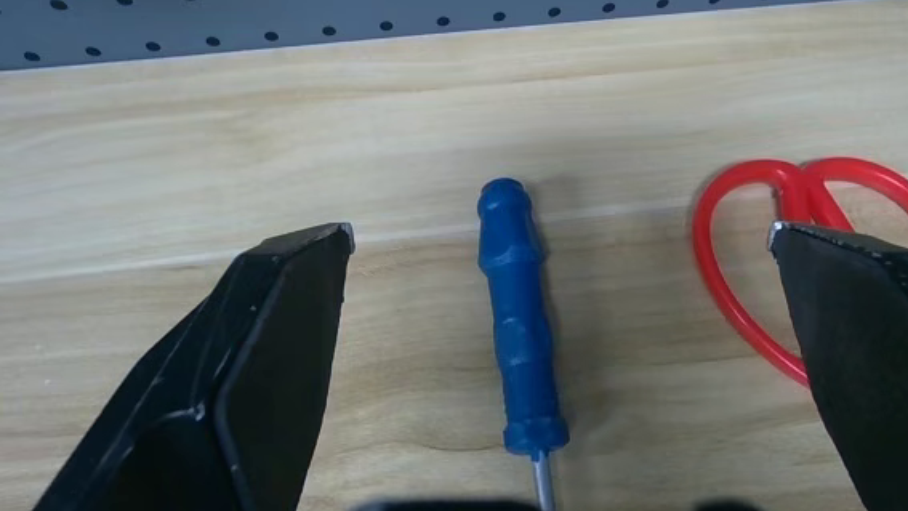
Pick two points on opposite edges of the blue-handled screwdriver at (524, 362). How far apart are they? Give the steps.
Real size ≈ 1.6 cm
Edges: (499, 366), (553, 358)
Size in pixels = √((553 - 499)² + (366 - 358)²) = 55 px
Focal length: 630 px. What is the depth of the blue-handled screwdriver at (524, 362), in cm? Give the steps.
Depth = focal length · real size / size in pixels = 630 · 1.6 / 55 = 18.3 cm
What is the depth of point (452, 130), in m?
0.25
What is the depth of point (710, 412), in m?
0.19
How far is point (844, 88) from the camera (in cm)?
25.7
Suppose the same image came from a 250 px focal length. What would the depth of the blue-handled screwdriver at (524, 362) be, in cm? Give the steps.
Depth = focal length · real size / size in pixels = 250 · 1.6 / 55 = 7.3 cm
